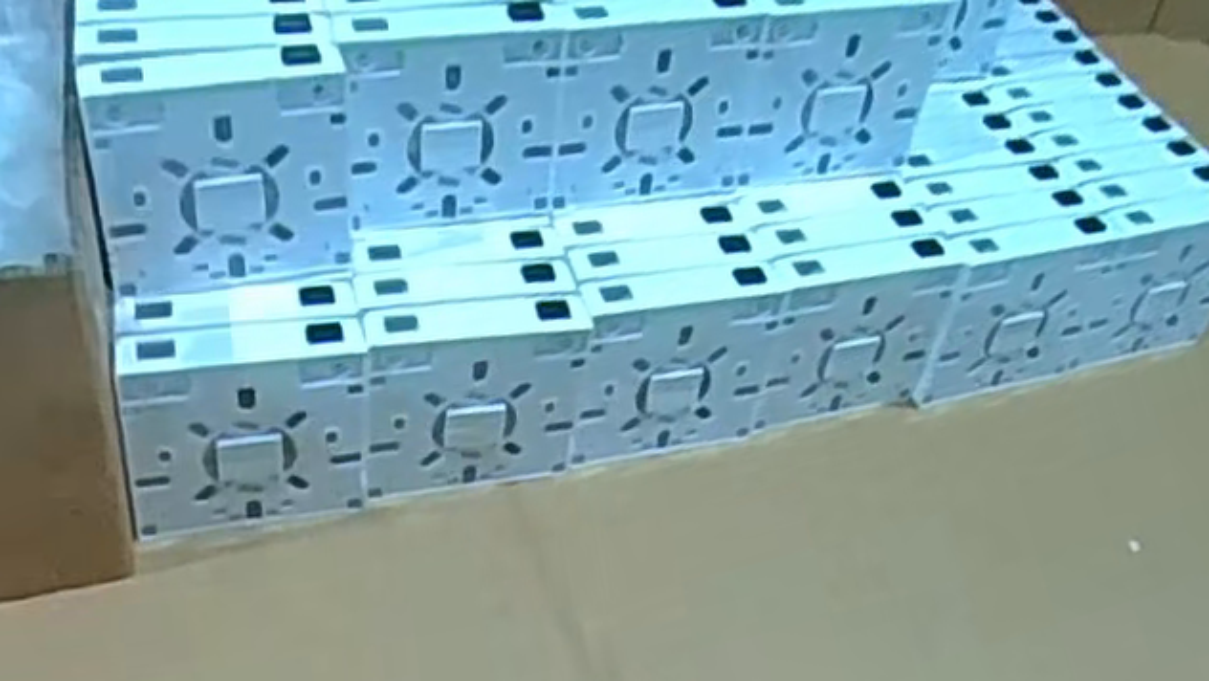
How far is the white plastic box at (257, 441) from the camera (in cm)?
49.1
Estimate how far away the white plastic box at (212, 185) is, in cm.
46.0
